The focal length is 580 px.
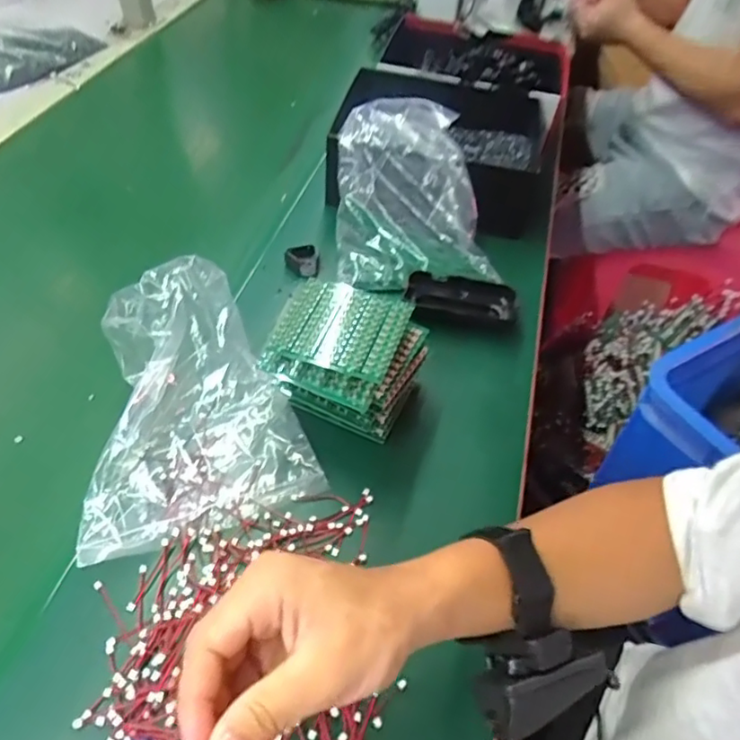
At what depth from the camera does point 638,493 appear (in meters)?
0.378

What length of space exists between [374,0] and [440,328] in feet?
3.101

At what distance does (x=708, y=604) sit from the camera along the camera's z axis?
13.54 inches

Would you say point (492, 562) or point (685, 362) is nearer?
point (492, 562)

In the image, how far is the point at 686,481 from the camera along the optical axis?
36.6 cm

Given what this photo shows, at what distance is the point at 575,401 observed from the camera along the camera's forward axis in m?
0.959

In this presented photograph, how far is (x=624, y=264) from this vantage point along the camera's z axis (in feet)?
4.249

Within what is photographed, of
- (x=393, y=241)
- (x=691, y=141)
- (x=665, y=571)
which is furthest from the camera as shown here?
(x=691, y=141)

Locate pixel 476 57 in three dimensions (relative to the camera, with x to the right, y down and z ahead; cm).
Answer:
(14.0, -41.2, 77.0)

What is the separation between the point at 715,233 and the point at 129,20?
3.838 feet

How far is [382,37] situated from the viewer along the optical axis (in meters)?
1.006

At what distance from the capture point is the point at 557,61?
90.6cm

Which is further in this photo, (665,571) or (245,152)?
(245,152)

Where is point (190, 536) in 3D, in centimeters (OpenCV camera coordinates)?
(-12.6, 11.7, 41.0)

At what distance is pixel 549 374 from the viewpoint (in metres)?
0.976

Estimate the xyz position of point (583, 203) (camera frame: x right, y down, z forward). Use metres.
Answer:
(0.395, -0.309, 1.086)

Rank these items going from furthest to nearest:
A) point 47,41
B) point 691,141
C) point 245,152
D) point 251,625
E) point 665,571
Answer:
1. point 245,152
2. point 691,141
3. point 47,41
4. point 665,571
5. point 251,625

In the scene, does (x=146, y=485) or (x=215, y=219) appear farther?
(x=215, y=219)

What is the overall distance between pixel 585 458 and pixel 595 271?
0.548 m

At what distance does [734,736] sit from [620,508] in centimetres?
12.6

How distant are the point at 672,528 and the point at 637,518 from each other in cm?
2.0

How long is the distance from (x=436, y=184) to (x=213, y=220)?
985 millimetres

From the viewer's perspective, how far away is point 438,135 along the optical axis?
23.82 inches
